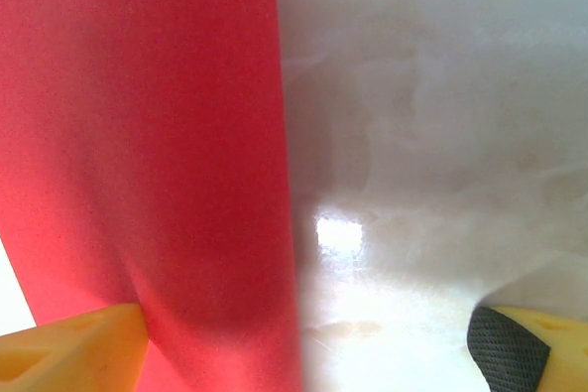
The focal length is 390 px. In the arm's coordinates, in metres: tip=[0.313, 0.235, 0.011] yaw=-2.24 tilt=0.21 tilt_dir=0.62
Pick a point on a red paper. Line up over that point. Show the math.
Red paper: pixel (146, 111)
Spot straight below the gripper: (320, 310)
Error right in the image: about -0.032 m
Error up in the image: about 0.051 m
Image right, in the arm's axes = (cos(yaw), sin(yaw)) = (cos(-2.24), sin(-2.24)) = (-0.620, -0.784)
Image up, in the arm's axes = (-sin(yaw), cos(yaw)) = (0.784, -0.620)
Move = error right * image right + error up * image up = -0.032 * (-0.620, -0.784) + 0.051 * (0.784, -0.620) = (0.060, -0.007) m
New position = tip + move = (0.313, 0.235) + (0.060, -0.007) = (0.373, 0.228) m
Distance to move = sqrt(0.060^2 + (-0.007)^2) = 0.060 m
Lined up already (within 0.02 m)? 0.060 >= 0.02, so no
